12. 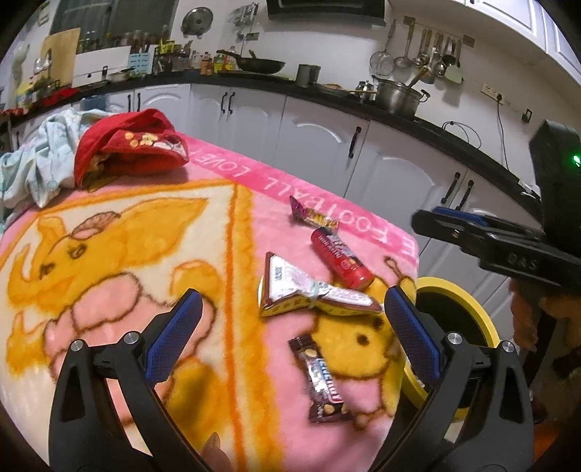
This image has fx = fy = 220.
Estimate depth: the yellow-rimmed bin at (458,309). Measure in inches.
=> 13.2
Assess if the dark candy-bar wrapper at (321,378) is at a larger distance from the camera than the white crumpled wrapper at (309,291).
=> No
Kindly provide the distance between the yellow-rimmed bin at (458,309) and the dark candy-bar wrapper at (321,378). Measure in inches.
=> 14.7
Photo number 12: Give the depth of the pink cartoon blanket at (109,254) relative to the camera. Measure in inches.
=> 7.5
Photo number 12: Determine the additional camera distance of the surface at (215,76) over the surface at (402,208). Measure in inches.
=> 11.0
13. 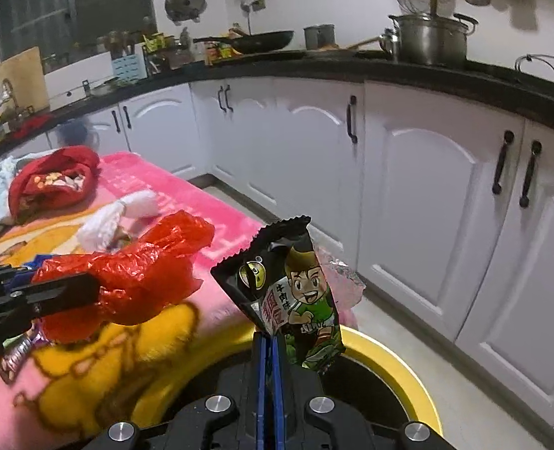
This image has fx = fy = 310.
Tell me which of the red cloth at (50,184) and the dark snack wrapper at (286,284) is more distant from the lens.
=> red cloth
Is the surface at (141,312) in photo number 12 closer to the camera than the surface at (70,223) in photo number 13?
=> Yes
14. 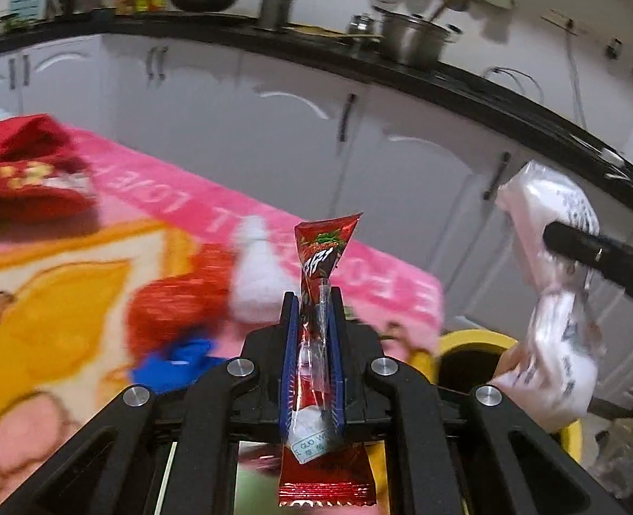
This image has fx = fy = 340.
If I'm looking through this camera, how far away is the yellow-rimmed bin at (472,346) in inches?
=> 16.0
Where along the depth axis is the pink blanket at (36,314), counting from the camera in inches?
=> 8.9
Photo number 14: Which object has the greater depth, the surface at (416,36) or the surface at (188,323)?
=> surface at (416,36)
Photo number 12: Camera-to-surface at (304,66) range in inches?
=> 40.2
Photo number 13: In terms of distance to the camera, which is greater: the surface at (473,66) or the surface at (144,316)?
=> surface at (473,66)
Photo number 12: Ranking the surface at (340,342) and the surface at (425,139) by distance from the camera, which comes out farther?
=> surface at (425,139)
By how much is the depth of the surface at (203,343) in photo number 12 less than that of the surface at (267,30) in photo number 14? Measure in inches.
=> 29.3
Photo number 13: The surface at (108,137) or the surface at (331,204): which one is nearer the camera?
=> surface at (331,204)
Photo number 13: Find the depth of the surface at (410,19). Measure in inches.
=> 28.6
